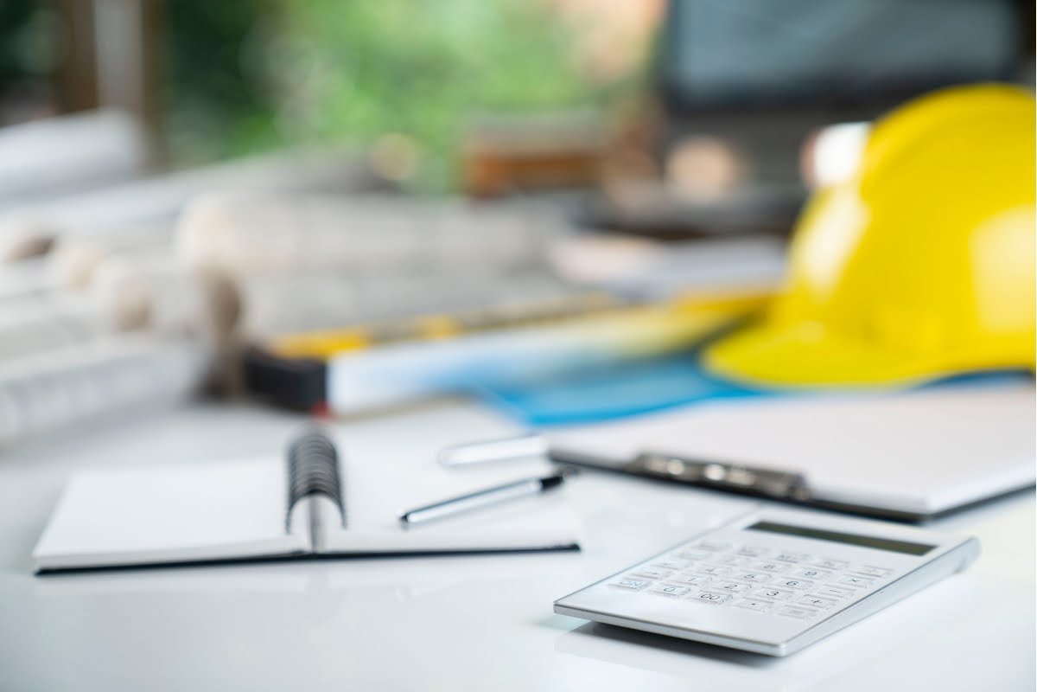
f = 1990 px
The bigger of the two, the spiral notebook or the calculator, is the spiral notebook.
The black pen at (482,498) has a width of 0.9 cm.
The maximum extent of the calculator keypad is roughly 13.0 cm.
